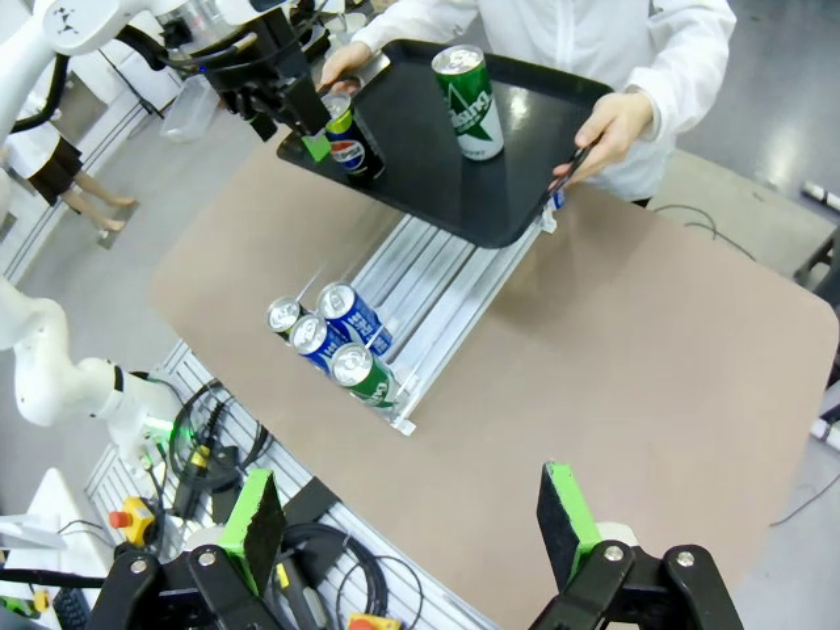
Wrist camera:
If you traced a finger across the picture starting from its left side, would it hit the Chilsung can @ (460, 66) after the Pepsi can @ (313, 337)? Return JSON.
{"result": "yes"}
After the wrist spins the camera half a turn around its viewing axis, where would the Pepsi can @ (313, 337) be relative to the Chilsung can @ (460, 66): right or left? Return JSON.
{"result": "right"}
